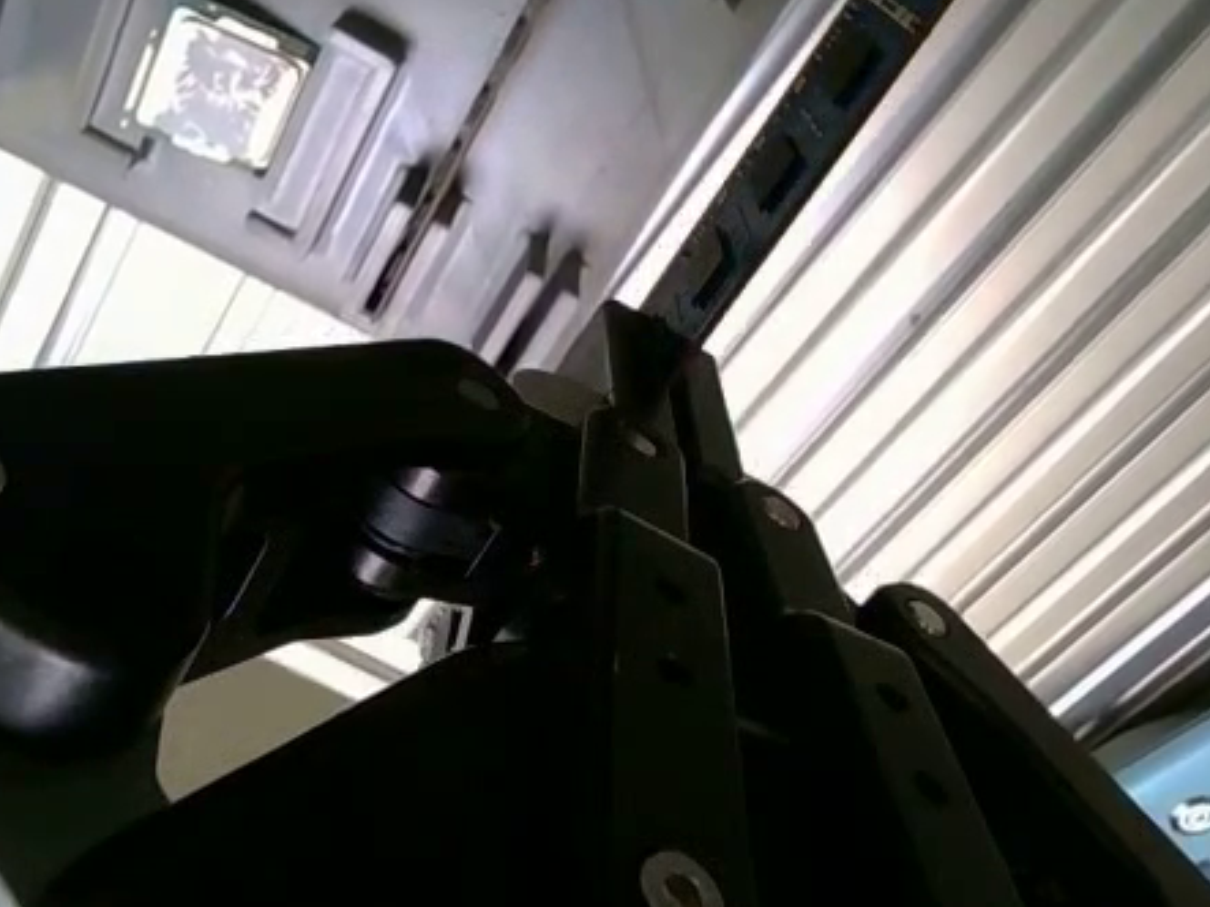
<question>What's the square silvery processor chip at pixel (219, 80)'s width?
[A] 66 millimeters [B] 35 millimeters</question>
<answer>B</answer>
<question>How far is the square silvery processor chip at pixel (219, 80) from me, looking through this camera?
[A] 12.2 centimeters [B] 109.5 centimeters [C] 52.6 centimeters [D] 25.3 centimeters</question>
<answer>D</answer>
